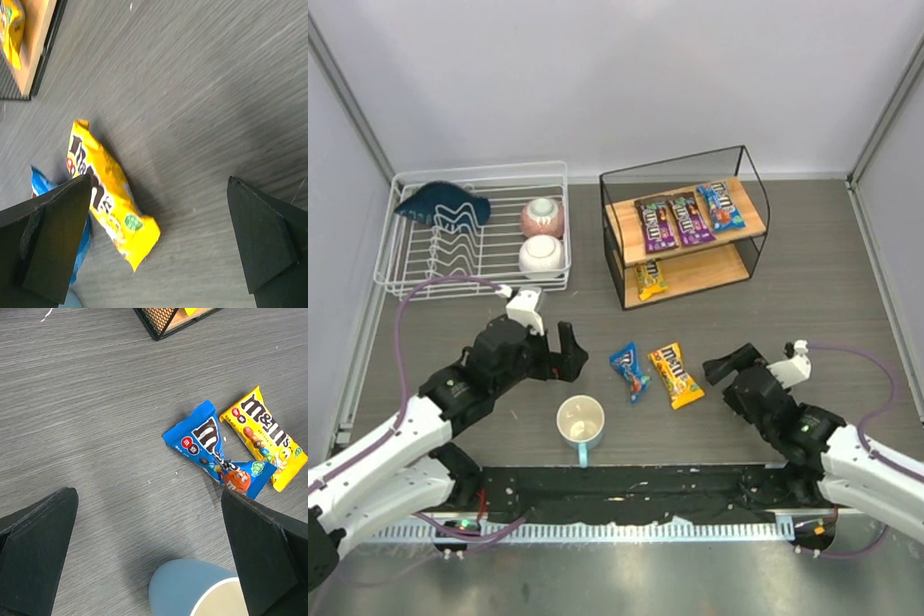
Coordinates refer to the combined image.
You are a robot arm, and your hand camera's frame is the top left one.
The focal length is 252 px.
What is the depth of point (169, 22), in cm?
16.8
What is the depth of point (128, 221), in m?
0.185
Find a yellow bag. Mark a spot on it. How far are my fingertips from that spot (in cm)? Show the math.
Where the fingertips would meet: at (157, 183), depth ≈ 14.9 cm
Yellow bag: at (106, 192), depth ≈ 19.3 cm
Forward = object depth − fingertip depth = 19.3 − 14.9 = 4.4 cm
Right of the fingertips ≈ -4.0 cm
Down from the fingertips ≈ 1.2 cm
Straight-line distance = √(forward² + right² + down²) = √(4.4² + (-4.0)² + 1.2²) = 6.1 cm
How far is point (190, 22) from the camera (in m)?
0.157
